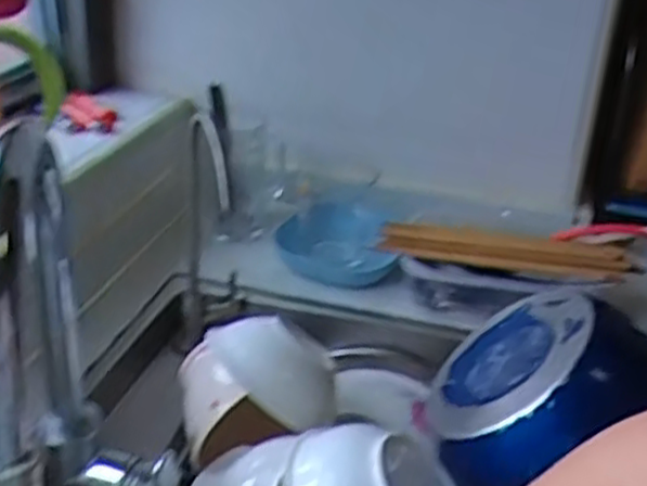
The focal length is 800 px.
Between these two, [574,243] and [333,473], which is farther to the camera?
[574,243]

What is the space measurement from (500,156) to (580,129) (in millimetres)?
92

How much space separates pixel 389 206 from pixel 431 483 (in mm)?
371

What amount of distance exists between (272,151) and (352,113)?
0.116 meters

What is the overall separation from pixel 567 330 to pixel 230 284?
14.04 inches

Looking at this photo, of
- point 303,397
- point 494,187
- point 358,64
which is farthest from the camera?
point 494,187

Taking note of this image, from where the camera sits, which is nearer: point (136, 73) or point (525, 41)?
point (525, 41)

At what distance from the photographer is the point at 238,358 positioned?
0.635 metres

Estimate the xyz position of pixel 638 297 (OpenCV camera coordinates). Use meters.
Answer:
(0.322, 0.056, 0.806)

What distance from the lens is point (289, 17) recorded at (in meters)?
0.753

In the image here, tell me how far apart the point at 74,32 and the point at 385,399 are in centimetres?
53.8

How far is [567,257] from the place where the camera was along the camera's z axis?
0.756 m

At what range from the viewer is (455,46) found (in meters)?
0.654

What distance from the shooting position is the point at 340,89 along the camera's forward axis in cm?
81.9

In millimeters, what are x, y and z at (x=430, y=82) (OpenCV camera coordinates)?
(100, -149, 739)

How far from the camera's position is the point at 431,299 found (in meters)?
0.788

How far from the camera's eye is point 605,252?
2.554 feet

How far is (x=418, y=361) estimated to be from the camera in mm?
780

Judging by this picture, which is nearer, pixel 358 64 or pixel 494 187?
pixel 358 64

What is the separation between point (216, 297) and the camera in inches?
31.83

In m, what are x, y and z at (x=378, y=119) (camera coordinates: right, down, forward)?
(0.059, -0.131, 0.844)

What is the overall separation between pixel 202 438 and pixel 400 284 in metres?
0.260

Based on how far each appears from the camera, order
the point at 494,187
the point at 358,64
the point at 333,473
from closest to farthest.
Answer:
the point at 333,473
the point at 358,64
the point at 494,187
